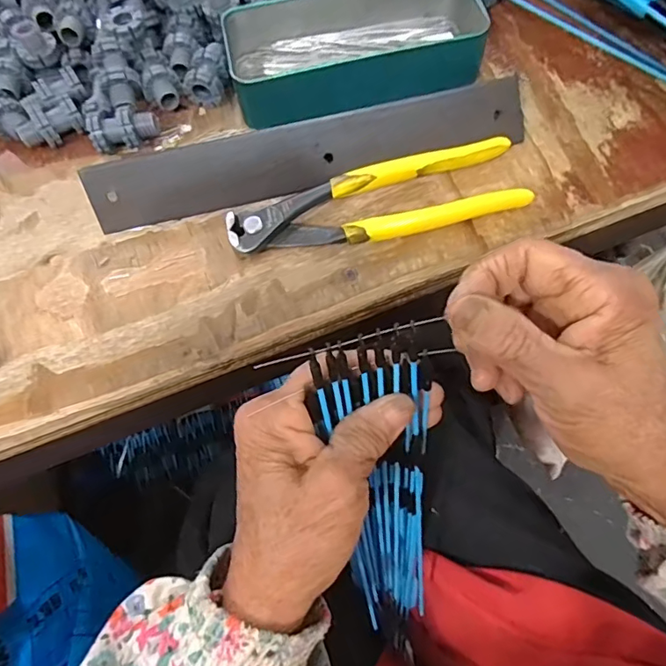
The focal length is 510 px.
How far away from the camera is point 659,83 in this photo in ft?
1.029

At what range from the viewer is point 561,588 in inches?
13.05

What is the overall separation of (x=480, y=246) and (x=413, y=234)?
0.122ft

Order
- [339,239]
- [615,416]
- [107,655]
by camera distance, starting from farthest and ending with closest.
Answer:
[339,239] → [107,655] → [615,416]

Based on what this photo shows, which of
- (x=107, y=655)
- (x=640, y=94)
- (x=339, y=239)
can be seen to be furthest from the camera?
(x=640, y=94)

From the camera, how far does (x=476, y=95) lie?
290 mm

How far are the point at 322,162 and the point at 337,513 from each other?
0.195m

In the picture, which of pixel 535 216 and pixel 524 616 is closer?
pixel 535 216

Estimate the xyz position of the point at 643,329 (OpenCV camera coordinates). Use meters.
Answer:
(0.115, -0.001, 0.189)

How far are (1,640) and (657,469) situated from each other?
546 mm

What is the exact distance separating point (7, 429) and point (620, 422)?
27.7 centimetres

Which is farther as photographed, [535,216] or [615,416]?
[535,216]

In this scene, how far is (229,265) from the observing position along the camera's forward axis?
0.287m

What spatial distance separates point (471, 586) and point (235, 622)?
0.200 meters

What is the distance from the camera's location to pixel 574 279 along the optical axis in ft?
0.649

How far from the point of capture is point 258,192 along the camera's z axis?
0.981 ft

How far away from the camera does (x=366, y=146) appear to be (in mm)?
297

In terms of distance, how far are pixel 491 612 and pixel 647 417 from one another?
209mm

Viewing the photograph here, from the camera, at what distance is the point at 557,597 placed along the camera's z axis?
1.079 ft

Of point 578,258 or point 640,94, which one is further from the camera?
point 640,94

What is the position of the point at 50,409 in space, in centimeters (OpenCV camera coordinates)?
(-14.2, 3.9, 25.7)

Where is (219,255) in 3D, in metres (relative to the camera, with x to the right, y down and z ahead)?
(-0.064, -0.044, 0.290)

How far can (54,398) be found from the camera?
259 millimetres
